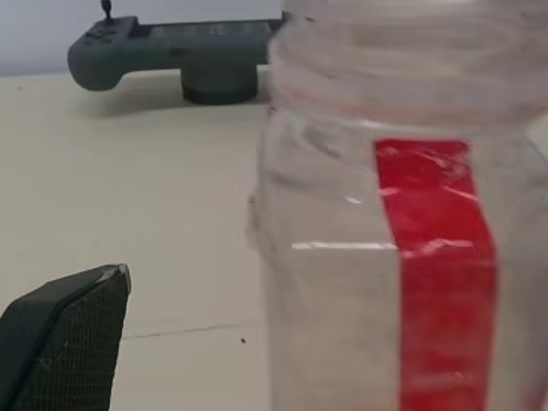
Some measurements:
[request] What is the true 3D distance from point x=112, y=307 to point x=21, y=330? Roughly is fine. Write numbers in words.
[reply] Two centimetres
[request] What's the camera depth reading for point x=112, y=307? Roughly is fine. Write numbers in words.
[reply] Nine centimetres
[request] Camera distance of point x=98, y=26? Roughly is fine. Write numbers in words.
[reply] Forty-eight centimetres
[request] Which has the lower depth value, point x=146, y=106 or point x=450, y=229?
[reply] Point x=450, y=229
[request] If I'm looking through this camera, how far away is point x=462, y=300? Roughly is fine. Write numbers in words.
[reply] Eight centimetres
